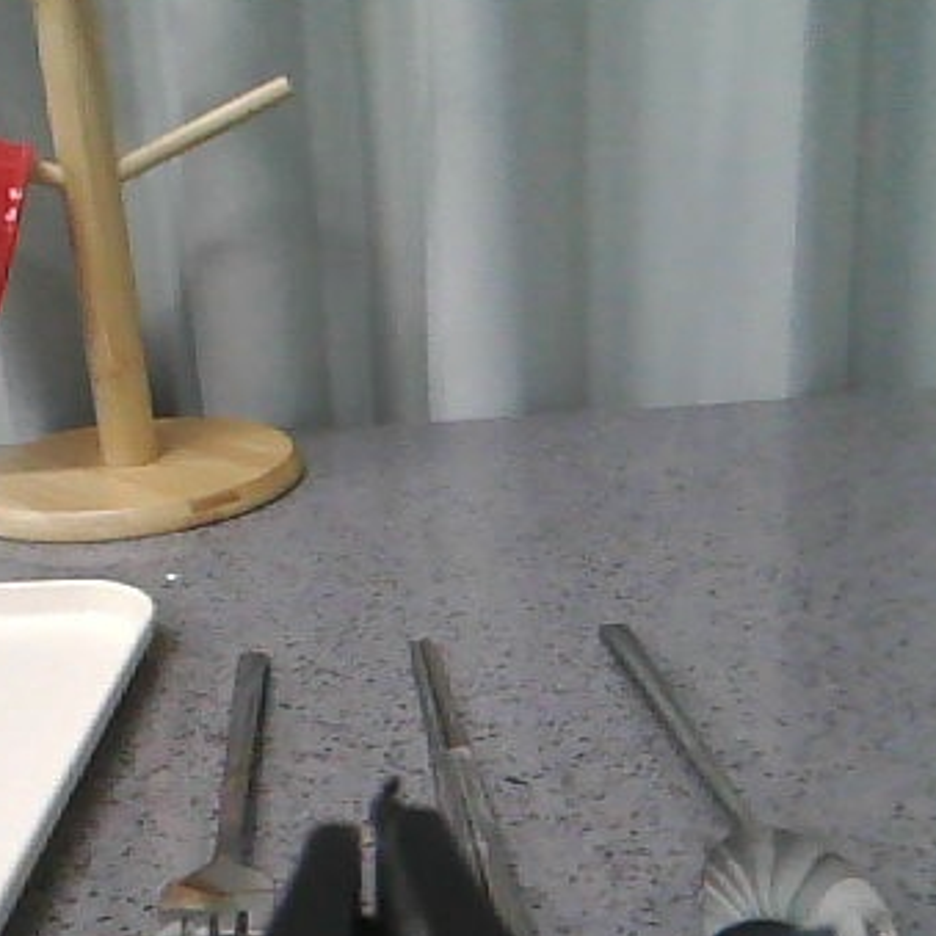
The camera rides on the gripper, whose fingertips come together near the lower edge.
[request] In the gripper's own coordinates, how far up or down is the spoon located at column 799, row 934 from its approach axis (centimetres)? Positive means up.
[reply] -9.7
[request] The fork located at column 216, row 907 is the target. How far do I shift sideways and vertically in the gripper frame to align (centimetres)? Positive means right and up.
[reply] [-3.0, -8.7]
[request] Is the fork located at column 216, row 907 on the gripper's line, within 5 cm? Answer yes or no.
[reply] no
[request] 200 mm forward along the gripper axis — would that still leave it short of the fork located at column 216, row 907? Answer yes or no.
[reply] no
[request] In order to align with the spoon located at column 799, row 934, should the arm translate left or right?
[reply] right
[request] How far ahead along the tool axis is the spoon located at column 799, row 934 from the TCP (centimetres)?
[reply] 13.1
